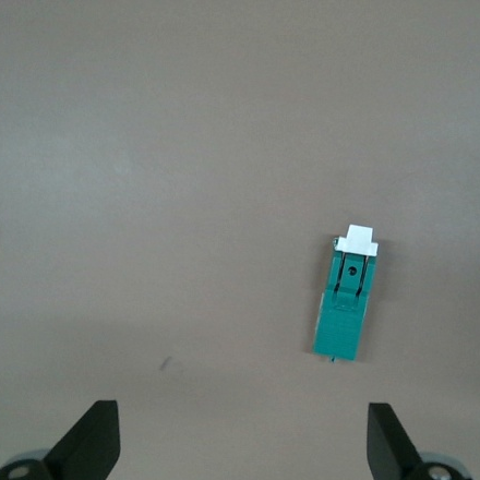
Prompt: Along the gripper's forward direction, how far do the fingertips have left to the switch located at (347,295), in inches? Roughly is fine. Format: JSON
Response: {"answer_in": 10}

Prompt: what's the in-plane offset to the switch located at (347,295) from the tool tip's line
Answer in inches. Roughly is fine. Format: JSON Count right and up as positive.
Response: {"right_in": 3, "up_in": 0}

